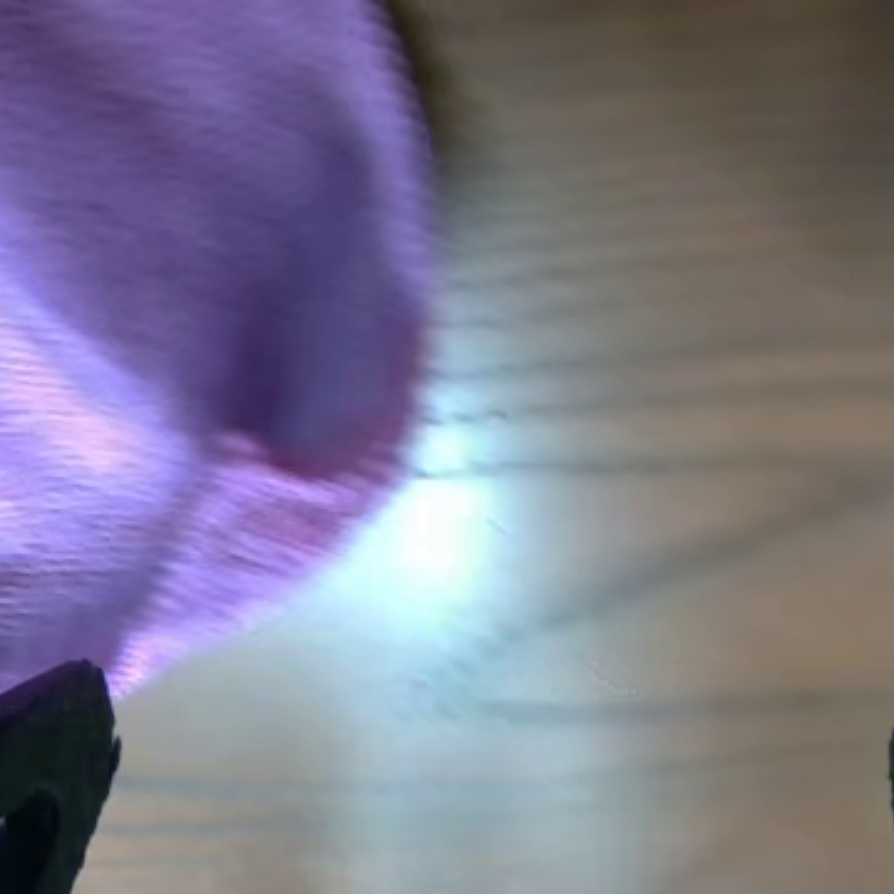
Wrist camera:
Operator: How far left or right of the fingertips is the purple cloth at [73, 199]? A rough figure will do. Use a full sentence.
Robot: The lateral offset of the purple cloth at [73, 199] from the gripper fingertips is 6cm left.
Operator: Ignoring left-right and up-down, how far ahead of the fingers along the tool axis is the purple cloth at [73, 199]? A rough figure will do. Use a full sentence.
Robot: The remaining forward travel before the fingers are even with the purple cloth at [73, 199] is 4cm.
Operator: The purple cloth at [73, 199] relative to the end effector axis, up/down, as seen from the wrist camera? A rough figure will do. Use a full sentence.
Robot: According to the wrist camera, the purple cloth at [73, 199] sits relative to the claw's center line at 6cm up.
